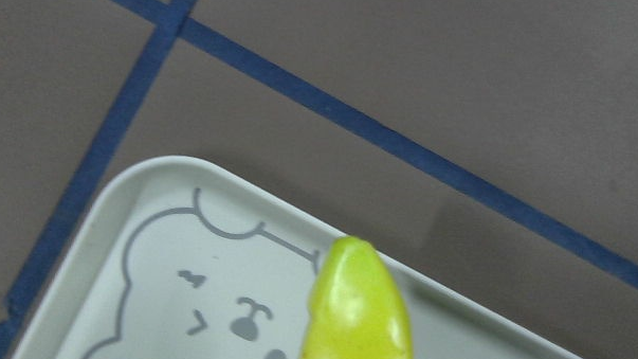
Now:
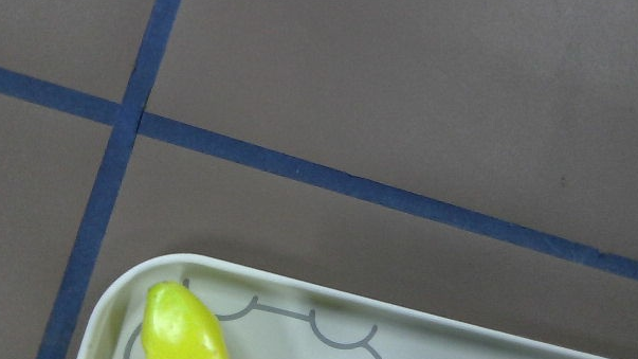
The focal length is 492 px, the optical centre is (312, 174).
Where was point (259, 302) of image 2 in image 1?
[266, 229]
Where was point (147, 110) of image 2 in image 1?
[191, 16]
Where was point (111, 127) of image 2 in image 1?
[154, 25]
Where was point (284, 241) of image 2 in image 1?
[299, 176]
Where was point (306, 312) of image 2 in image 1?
[305, 251]
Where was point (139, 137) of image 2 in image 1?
[178, 40]
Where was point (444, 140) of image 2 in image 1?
[491, 111]
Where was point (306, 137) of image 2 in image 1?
[344, 76]
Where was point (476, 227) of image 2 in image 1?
[505, 209]
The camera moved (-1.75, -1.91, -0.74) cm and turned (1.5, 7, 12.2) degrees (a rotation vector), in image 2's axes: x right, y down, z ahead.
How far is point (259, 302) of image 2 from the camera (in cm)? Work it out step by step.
Match in image 1: (266, 229)
Lens distortion: small
Without the rotation = (266, 229) rotated by (-1.5, -7, -12.2) degrees = (219, 258)
Parallax in y = 258 − 302 = -44 px
Pixels from centre = 258 − 174 = 84 px
Depth = (focal length × move down − pixels from centre × move ahead) / parallax = (492 × (-1.91) − 84 × (-0.74)) / (-44) = (-939.72 − (-62.16)) / (-44) = -877.56 / (-44) = 19.9 cm
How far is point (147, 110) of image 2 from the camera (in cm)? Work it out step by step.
Match in image 1: (191, 16)
Lens distortion: small
Without the rotation = (191, 16) rotated by (-1.5, -7, -12.2) degrees = (96, 60)
Parallax in x = 96 − 147 = -51 px
Pixels from centre = 96 − 312 = -216 px
Depth = (focal length × move right − pixels from centre × move ahead) / parallax = (492 × (-1.75) − (-216) × (-0.74)) / (-51) = (-861 − 159.84) / (-51) = -1020.84 / (-51) = 20.0 cm
